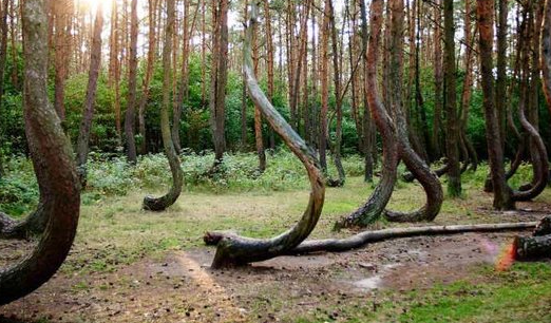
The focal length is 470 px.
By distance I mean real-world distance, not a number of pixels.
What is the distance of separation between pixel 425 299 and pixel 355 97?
23005 mm

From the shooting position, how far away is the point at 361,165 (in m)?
26.5

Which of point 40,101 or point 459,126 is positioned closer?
point 40,101

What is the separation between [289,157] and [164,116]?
13616 millimetres

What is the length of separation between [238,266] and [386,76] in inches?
414

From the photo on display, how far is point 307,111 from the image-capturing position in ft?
89.9

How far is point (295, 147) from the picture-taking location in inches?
255

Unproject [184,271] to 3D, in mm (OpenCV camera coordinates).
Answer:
(-1315, 1582, 6818)

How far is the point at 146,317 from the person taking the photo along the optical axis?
5.08 meters

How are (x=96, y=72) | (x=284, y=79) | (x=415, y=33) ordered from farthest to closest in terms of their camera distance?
(x=284, y=79)
(x=415, y=33)
(x=96, y=72)

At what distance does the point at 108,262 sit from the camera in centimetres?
729

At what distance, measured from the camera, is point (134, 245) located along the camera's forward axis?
8.46m

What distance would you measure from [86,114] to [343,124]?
26990 mm

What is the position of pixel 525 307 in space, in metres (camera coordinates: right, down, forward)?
(2.60, 1.52, 4.95)

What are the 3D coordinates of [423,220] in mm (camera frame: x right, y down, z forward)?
(3333, 1306, 10581)

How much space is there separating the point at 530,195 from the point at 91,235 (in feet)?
37.9

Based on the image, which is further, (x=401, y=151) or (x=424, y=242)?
(x=401, y=151)

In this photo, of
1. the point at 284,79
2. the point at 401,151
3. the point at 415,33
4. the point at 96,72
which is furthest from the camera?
the point at 284,79

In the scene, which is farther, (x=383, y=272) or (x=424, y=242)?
(x=424, y=242)

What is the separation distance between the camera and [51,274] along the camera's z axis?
469 cm

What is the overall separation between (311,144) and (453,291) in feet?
65.6

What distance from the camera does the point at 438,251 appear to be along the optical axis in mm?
8029

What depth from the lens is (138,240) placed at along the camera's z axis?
891 centimetres
